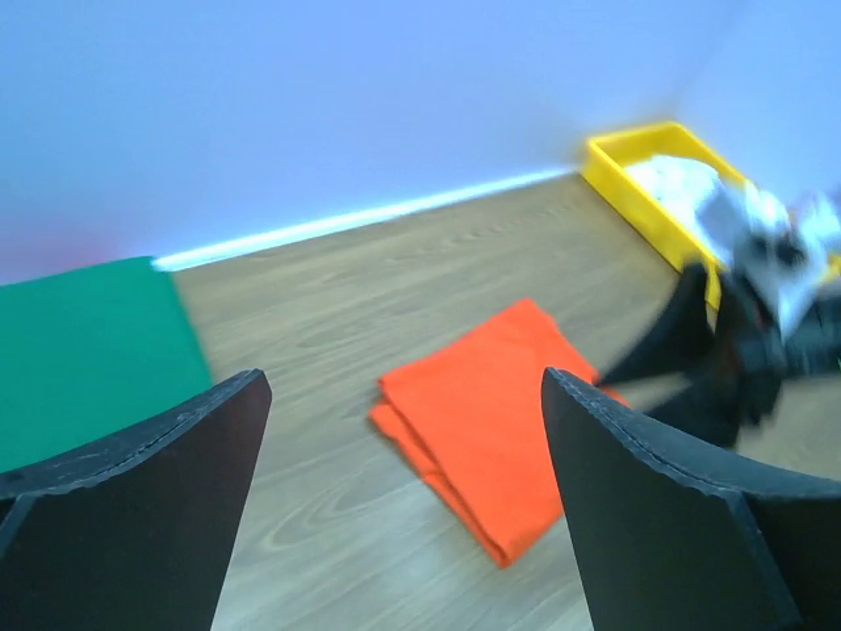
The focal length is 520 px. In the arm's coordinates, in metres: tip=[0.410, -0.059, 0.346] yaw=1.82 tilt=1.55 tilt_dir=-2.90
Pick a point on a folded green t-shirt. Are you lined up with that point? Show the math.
Folded green t-shirt: at (79, 341)
Going straight down, the gripper lands at: (322, 594)
Offset right in the picture ~ -0.218 m
Offset up in the picture ~ 0.162 m
Picture right, in the arm's axes = (cos(yaw), sin(yaw)) = (cos(1.82), sin(1.82)) = (-0.247, 0.969)
Picture up, in the arm's axes = (-sin(yaw), cos(yaw)) = (-0.969, -0.247)
Move = offset right * picture right + offset up * picture up = -0.218 * (-0.247, 0.969) + 0.162 * (-0.969, -0.247) = (-0.103, -0.251) m
Goal = tip + move = (0.410, -0.059) + (-0.103, -0.251) = (0.307, -0.310) m
Length of the move = sqrt((-0.103)**2 + (-0.251)**2) = 0.271 m
Lined up (within 0.02 m)? 0.271 >= 0.02, so no
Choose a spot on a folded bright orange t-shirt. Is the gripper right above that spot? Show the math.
Folded bright orange t-shirt: at (493, 421)
Going straight down, the gripper lands at: (322, 594)
Offset right in the picture ~ 0.154 m
Offset up in the picture ~ 0.165 m
Picture right, in the arm's axes = (cos(yaw), sin(yaw)) = (cos(1.82), sin(1.82)) = (-0.247, 0.969)
Picture up, in the arm's axes = (-sin(yaw), cos(yaw)) = (-0.969, -0.247)
Move = offset right * picture right + offset up * picture up = 0.154 * (-0.247, 0.969) + 0.165 * (-0.969, -0.247) = (-0.198, 0.108) m
Goal = tip + move = (0.410, -0.059) + (-0.198, 0.108) = (0.212, 0.049) m
Length of the move = sqrt((-0.198)**2 + 0.108**2) = 0.226 m
Lined up (within 0.02 m)? 0.226 >= 0.02, so no
